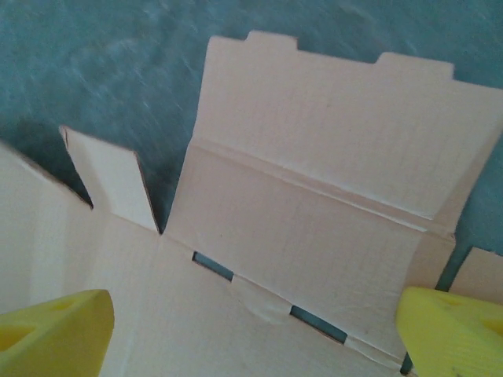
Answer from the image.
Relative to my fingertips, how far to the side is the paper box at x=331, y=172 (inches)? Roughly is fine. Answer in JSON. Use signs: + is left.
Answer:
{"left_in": -1}
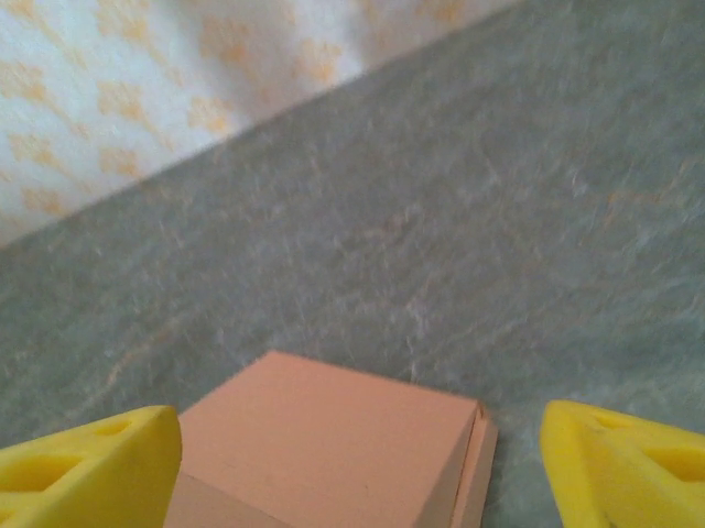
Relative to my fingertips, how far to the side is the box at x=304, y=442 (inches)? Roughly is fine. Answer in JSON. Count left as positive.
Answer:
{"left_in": 1}
